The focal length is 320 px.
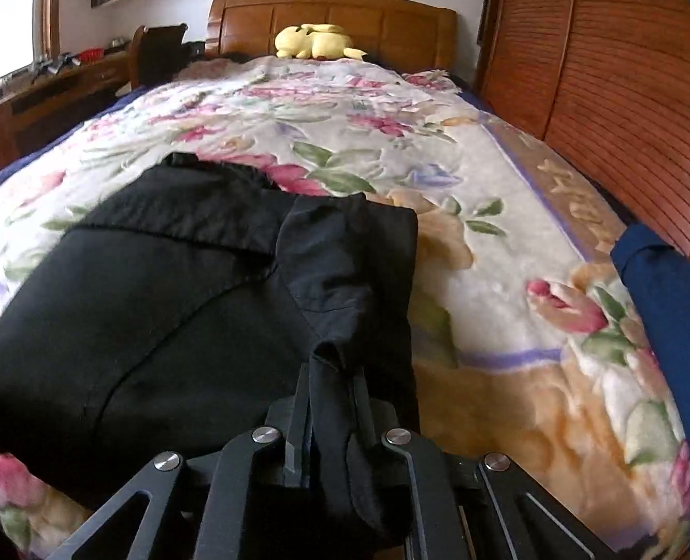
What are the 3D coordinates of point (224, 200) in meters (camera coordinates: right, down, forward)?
(-0.108, -0.072, 0.275)

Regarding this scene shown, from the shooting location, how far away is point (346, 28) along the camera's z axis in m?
1.42

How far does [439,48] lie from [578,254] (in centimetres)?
173.2

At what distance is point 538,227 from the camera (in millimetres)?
350

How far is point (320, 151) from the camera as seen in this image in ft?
1.70

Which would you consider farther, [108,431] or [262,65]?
[262,65]

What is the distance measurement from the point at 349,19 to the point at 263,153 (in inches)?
59.91

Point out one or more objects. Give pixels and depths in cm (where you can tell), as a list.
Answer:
- blue cloth (673, 314)
- yellow plush toy (315, 42): 133.2 cm
- black jacket (170, 314): 18.4 cm
- wooden headboard (388, 19): 137.8 cm
- floral blanket (491, 231): 34.0 cm

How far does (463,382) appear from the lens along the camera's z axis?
0.20 m

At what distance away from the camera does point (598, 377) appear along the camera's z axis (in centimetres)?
18.6

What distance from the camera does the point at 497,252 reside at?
0.31 m

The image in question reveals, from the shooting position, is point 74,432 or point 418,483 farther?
point 74,432

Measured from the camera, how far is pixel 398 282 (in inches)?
9.01

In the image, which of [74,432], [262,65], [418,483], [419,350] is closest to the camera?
[418,483]

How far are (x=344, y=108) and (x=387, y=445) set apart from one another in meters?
0.84

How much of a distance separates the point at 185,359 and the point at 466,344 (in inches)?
7.29

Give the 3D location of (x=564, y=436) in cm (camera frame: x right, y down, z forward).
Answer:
(14.2, 9.9, 15.7)

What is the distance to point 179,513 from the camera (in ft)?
0.17
